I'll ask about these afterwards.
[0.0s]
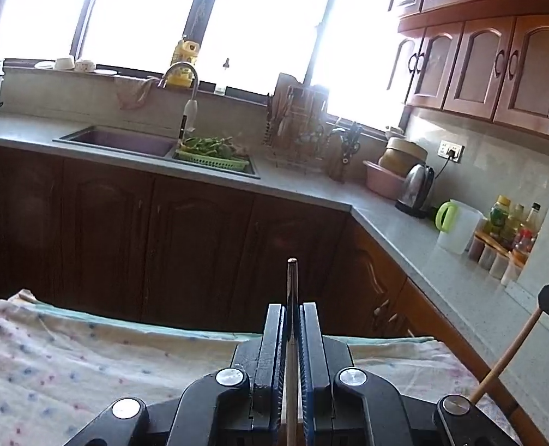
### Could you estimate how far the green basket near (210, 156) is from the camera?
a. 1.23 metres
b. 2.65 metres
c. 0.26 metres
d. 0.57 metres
a. 1.23 metres

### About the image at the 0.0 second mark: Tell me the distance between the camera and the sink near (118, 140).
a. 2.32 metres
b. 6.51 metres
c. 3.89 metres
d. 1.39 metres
d. 1.39 metres

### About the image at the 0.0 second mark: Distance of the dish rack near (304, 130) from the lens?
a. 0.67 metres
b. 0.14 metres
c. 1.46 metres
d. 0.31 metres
c. 1.46 metres

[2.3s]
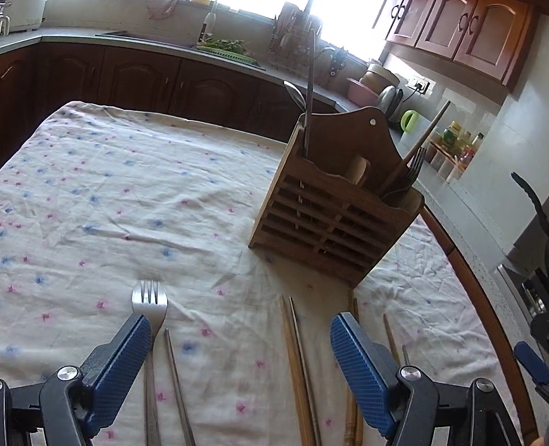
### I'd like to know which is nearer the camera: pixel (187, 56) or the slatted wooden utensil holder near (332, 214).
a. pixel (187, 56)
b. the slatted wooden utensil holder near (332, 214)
b. the slatted wooden utensil holder near (332, 214)

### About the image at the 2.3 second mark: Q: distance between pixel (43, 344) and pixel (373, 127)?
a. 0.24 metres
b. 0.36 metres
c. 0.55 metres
b. 0.36 metres

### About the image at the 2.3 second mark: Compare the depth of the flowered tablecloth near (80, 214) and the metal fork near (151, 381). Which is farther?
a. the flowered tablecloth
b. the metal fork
a. the flowered tablecloth

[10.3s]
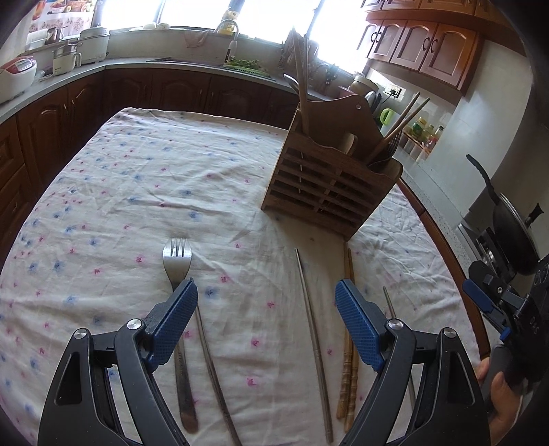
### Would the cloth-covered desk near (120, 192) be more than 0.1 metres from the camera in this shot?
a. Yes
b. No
a. Yes

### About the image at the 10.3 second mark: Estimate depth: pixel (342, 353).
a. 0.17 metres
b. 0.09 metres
a. 0.17 metres

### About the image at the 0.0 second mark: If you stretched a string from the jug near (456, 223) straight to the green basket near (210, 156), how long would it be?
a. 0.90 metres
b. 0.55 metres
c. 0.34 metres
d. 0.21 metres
a. 0.90 metres

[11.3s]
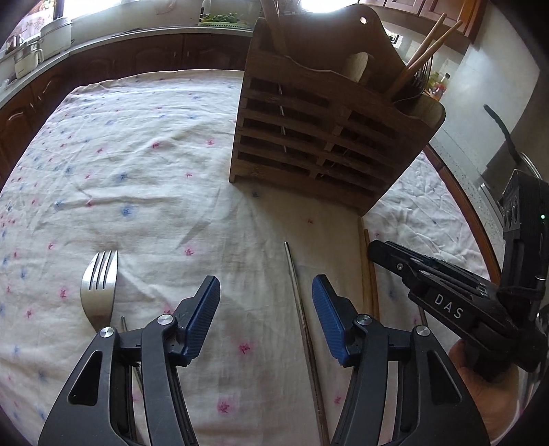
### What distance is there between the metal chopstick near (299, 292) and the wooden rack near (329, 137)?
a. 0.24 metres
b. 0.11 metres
b. 0.11 metres

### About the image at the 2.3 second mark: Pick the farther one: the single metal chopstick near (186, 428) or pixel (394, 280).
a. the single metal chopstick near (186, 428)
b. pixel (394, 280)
b. pixel (394, 280)

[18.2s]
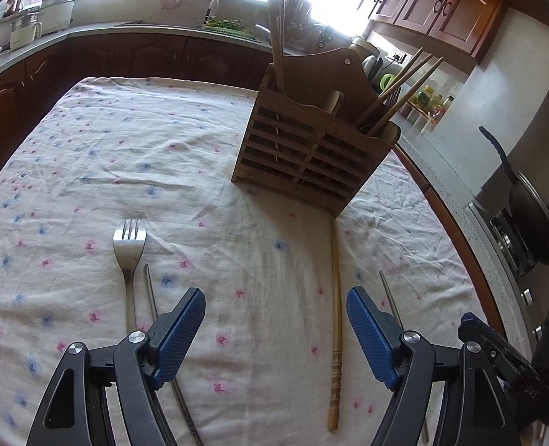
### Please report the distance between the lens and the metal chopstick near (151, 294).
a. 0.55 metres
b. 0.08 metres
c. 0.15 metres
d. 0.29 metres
c. 0.15 metres

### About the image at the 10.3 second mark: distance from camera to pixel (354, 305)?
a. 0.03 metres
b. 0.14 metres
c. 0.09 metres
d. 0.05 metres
c. 0.09 metres

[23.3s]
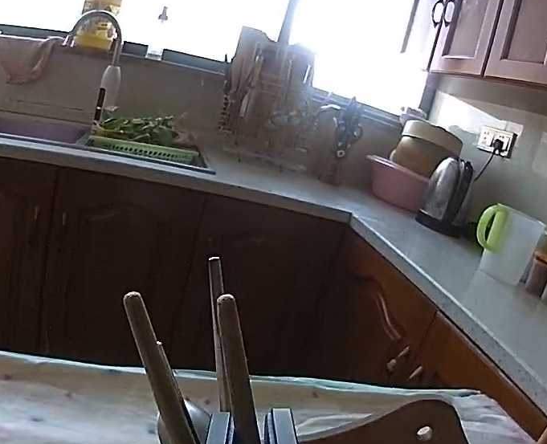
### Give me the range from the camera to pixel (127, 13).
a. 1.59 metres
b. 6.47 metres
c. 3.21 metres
a. 1.59 metres

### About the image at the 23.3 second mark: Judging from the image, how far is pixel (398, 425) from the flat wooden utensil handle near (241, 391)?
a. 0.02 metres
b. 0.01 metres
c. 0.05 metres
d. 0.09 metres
d. 0.09 metres

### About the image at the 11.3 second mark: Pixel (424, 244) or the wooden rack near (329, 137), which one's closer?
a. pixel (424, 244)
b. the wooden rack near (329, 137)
b. the wooden rack near (329, 137)

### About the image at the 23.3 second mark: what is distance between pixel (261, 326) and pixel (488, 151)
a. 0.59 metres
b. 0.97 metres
b. 0.97 metres

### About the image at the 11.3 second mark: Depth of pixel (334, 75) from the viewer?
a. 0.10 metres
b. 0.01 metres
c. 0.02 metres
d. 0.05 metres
a. 0.10 metres

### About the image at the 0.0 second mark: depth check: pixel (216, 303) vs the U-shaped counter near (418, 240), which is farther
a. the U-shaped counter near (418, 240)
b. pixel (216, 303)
b. pixel (216, 303)

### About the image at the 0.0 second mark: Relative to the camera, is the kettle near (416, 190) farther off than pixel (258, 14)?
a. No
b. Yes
a. No

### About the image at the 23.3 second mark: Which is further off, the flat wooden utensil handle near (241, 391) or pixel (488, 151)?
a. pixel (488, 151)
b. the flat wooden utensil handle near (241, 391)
a. pixel (488, 151)

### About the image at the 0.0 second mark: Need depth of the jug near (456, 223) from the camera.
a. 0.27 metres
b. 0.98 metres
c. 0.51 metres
b. 0.98 metres

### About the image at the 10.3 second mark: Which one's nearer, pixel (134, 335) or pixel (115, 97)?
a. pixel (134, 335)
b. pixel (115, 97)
a. pixel (134, 335)

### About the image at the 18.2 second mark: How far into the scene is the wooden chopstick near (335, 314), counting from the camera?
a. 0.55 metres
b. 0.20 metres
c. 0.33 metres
b. 0.20 metres

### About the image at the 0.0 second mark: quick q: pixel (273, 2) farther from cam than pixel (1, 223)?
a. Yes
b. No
a. Yes

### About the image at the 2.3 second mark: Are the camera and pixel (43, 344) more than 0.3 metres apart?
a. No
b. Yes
a. No

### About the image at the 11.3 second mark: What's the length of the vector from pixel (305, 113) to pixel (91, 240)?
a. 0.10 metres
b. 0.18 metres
b. 0.18 metres

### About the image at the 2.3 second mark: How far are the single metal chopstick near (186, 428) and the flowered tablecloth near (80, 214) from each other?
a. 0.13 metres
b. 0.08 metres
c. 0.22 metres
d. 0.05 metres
c. 0.22 metres

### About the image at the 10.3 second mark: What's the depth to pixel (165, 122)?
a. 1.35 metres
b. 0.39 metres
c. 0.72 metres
b. 0.39 metres

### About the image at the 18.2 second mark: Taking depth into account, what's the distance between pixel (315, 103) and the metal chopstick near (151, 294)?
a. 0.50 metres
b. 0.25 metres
b. 0.25 metres

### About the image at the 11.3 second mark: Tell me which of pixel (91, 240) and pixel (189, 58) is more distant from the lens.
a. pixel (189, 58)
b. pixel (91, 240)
a. pixel (189, 58)

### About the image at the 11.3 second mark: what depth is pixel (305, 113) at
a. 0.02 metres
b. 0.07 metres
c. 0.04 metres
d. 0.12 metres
d. 0.12 metres

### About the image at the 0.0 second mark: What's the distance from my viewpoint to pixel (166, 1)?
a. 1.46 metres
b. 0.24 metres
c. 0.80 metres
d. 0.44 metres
a. 1.46 metres

